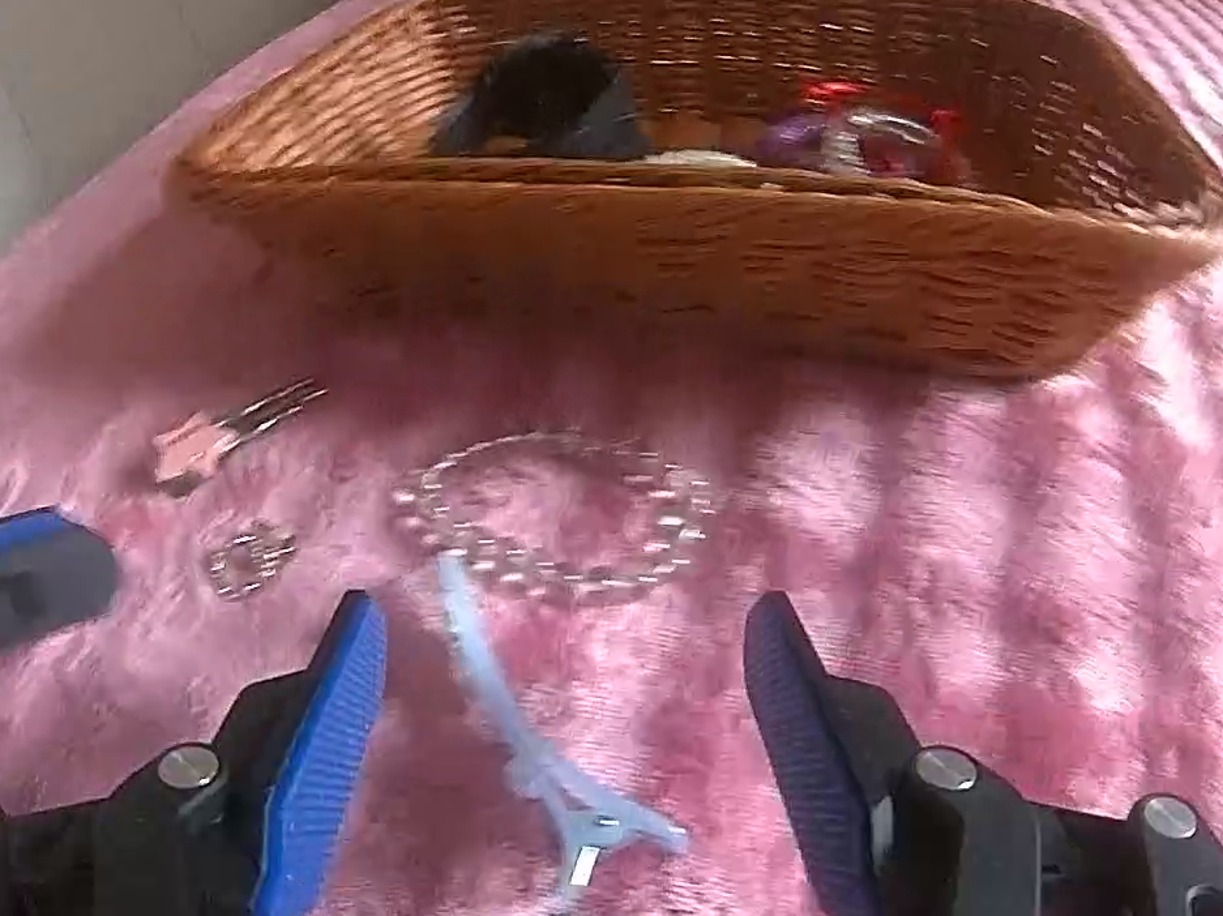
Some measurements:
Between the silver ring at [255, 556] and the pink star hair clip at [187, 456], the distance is 3.8 centimeters.
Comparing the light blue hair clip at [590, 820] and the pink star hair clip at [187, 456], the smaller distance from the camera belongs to the light blue hair clip.
